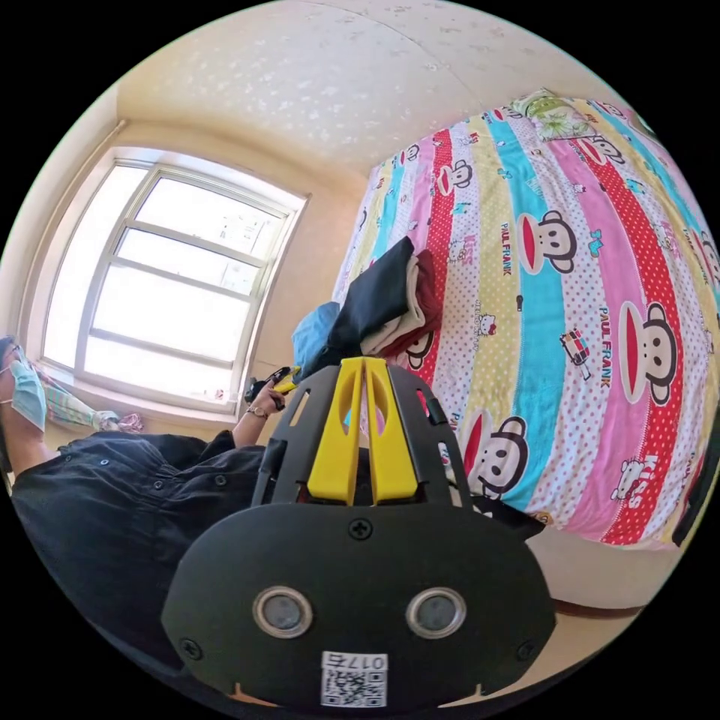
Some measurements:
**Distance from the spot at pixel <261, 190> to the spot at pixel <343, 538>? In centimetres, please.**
~175.3 centimetres

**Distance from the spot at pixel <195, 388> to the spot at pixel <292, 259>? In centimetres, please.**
~103.3 centimetres

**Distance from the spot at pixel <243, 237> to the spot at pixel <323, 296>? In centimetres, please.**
~73.9 centimetres

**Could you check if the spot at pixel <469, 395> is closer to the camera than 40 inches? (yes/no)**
yes

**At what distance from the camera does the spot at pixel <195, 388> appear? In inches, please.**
~43.0 inches

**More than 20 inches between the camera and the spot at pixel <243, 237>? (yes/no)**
yes

